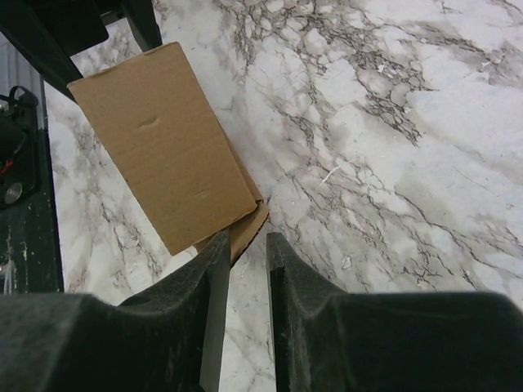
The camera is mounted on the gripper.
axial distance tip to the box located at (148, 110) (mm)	43
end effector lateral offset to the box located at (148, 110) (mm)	left 45
